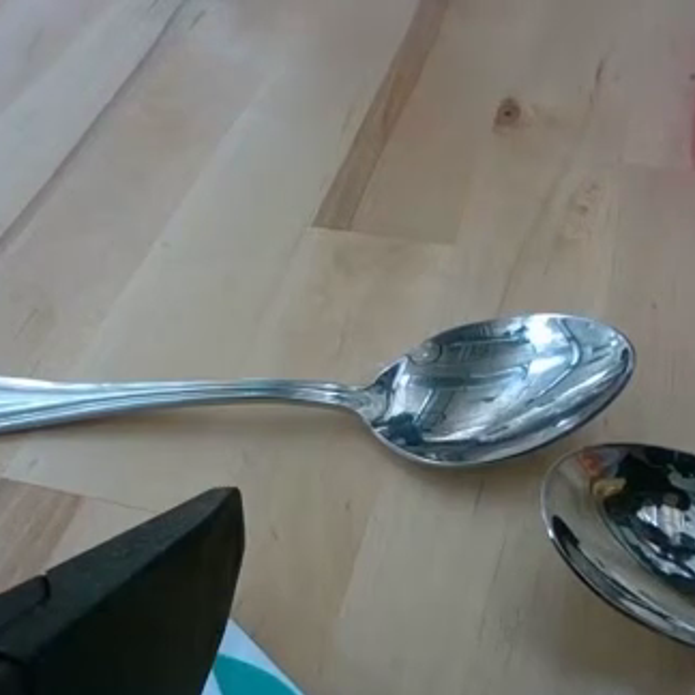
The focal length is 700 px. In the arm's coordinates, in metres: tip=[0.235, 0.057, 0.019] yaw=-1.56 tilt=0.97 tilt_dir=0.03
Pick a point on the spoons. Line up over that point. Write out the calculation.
Spoons: at (466, 387)
Where the gripper would land: (487, 600)
Offset right in the image: about -0.004 m
Offset up in the image: about 0.043 m
Image right, in the arm's axes = (cos(yaw), sin(yaw)) = (cos(-1.56), sin(-1.56)) = (0.011, -1.000)
Image up, in the arm's axes = (-sin(yaw), cos(yaw)) = (1.000, 0.011)
Move = offset right * image right + offset up * image up = -0.004 * (0.011, -1.000) + 0.043 * (1.000, 0.011) = (0.043, 0.004) m
Target = tip + move = (0.235, 0.057) + (0.043, 0.004) = (0.278, 0.061) m
Distance to move = sqrt(0.043^2 + 0.004^2) = 0.043 m
Already lined up (within 0.02 m)? 0.043 >= 0.02, so no
